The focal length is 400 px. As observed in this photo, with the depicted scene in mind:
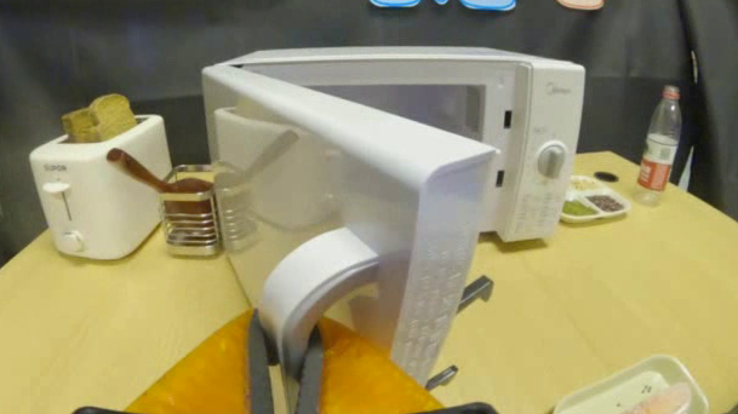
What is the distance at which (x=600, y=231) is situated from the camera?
21.38 inches

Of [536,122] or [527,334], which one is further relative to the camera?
[536,122]

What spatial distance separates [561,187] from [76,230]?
25.02 inches

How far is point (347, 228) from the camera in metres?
0.14

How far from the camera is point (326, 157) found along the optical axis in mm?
141

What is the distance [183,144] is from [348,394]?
0.76 meters

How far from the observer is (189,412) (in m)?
0.08

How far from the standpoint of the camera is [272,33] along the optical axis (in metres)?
0.68

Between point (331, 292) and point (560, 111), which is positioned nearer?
point (331, 292)

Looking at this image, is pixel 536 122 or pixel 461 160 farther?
pixel 536 122

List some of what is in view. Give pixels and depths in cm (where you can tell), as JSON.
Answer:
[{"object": "wire utensil holder", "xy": [195, 213]}, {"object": "white microwave", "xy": [476, 122], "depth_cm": 45.0}, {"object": "small sectioned dish", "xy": [595, 202], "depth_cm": 61.5}, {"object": "bottle", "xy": [659, 147]}, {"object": "white toaster", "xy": [97, 195], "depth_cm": 38.6}]

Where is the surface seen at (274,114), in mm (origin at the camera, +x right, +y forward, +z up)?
(-45, 178, 51)

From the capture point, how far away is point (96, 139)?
1.366 feet

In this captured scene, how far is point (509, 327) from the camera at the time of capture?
14.83 inches

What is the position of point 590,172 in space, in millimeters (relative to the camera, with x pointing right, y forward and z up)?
(504, 769, 60)

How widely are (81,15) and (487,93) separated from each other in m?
0.79

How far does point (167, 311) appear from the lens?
1.225ft

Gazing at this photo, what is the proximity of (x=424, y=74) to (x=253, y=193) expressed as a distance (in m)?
0.26
